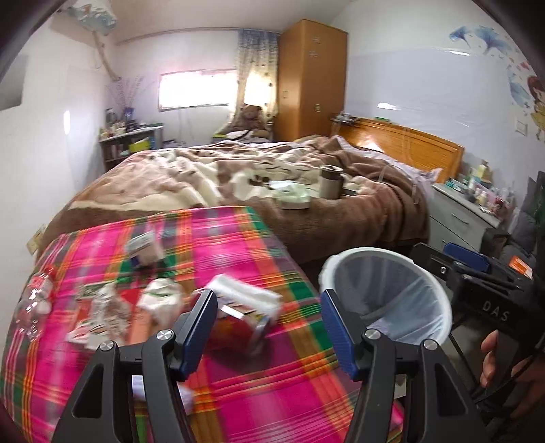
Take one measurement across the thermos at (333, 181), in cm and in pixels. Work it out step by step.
Physical size ≈ 8.7 cm
Edges: (320, 181), (343, 182)
Size in pixels = √((343 − 320)² + (182 − 181)²) = 23 px
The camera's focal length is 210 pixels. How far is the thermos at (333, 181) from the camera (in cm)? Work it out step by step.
Depth = focal length × physical size ÷ size in pixels = 210 × 8.7 ÷ 23 = 79.4 cm
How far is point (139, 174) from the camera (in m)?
0.844
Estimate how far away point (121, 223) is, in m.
0.404
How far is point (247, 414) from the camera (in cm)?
14.4
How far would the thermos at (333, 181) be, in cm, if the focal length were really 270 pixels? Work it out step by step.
Depth = focal length × physical size ÷ size in pixels = 270 × 8.7 ÷ 23 = 102.1 cm
